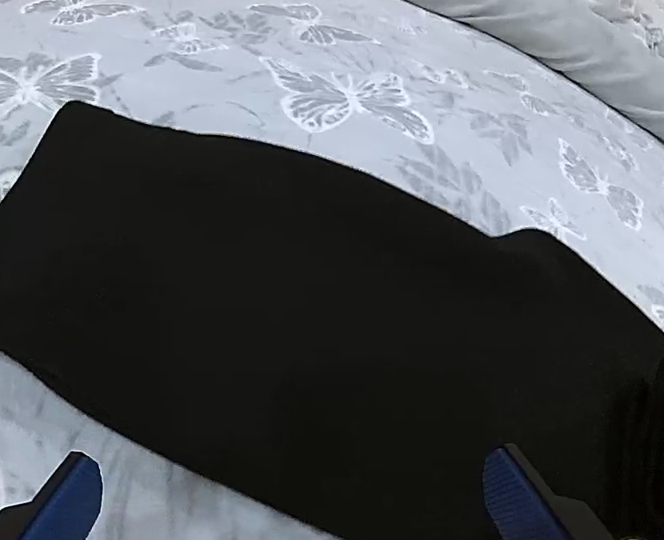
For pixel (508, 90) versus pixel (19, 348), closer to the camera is pixel (19, 348).
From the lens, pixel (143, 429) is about 176 millimetres away.
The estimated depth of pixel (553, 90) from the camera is 678 millimetres.
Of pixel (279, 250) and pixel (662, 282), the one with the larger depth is pixel (662, 282).
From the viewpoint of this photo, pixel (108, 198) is 235 millimetres away.
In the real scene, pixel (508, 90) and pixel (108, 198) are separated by 537 millimetres, point to point.
